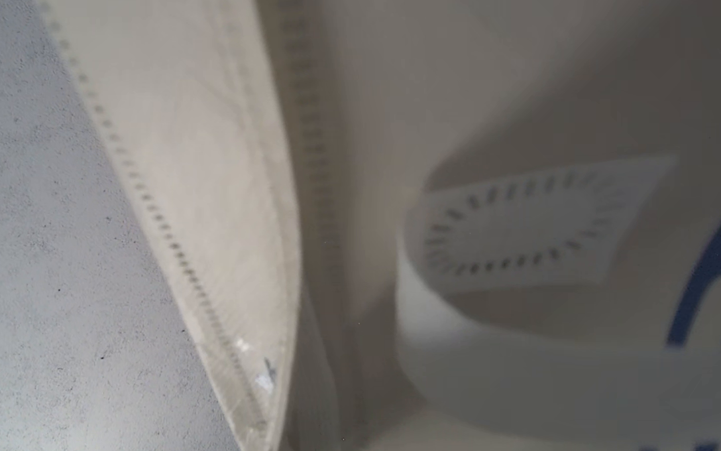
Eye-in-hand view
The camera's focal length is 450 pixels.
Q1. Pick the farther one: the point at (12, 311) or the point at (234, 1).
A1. The point at (12, 311)

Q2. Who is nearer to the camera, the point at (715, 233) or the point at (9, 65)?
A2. The point at (715, 233)

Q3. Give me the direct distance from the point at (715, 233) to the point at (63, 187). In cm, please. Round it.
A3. 66 cm

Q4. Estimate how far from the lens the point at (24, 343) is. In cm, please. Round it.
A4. 53 cm

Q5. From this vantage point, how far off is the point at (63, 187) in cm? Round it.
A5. 55 cm

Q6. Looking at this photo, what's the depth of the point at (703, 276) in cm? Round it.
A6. 9 cm

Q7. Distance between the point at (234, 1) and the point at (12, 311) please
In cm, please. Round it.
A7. 68 cm

